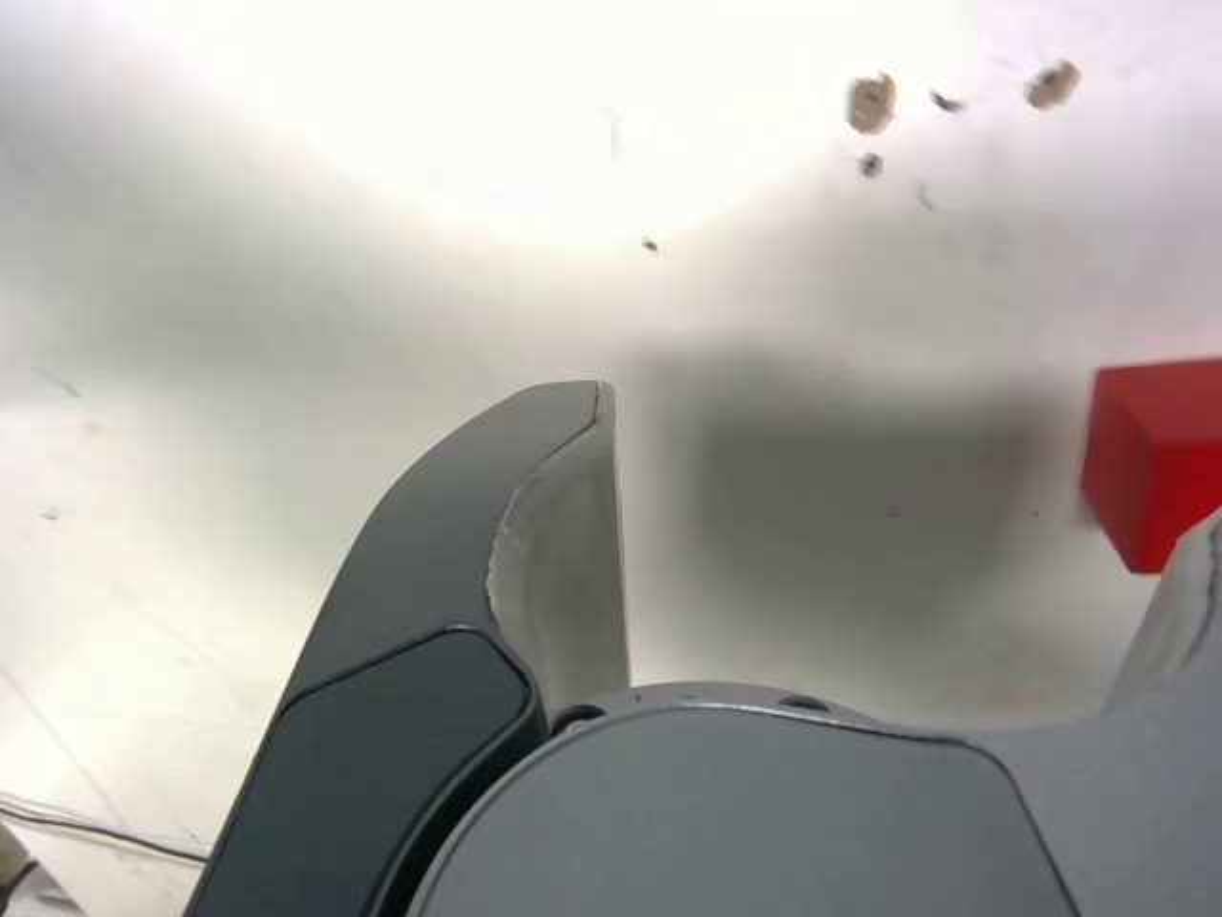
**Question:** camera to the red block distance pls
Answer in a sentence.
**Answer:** It's 0.173 m away.

